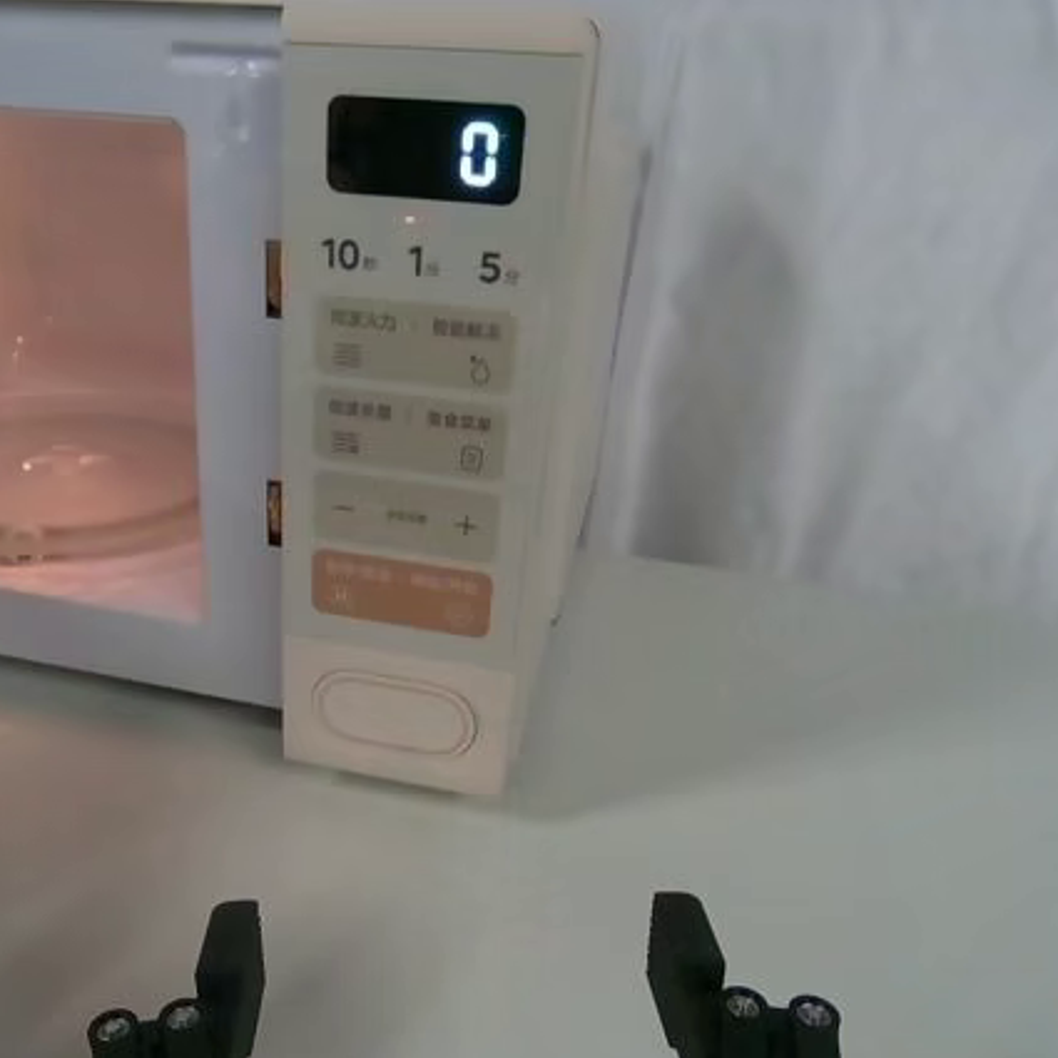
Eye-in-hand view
Give me the longest visible dimension of the button. Use centimetres. No need to be exact. Tell me briefly.
Answer: Looks like 6cm.
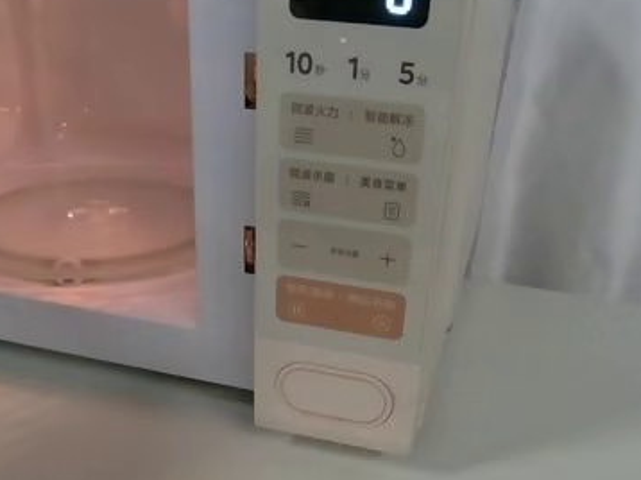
Give me the longest visible dimension of the oval button. Use centimetres. No need to be exact. Tell me briefly.
Answer: Looks like 6cm.
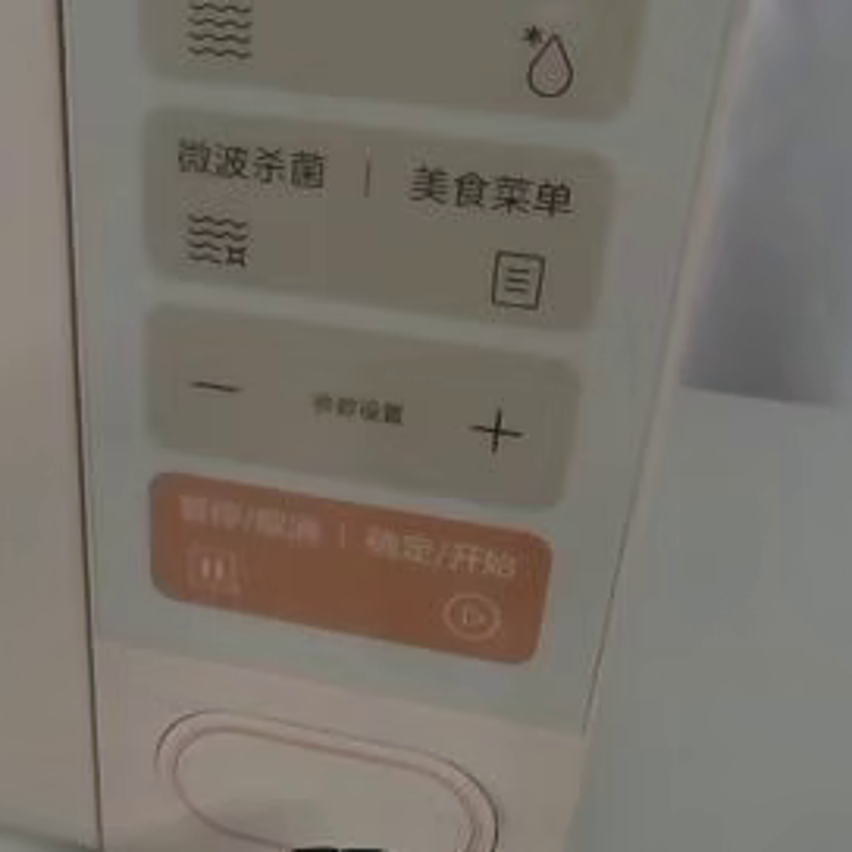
Give me the longest visible dimension of the orange key. Use centimetres. No need to be exact. Tell me briefly.
Answer: Looks like 6cm.
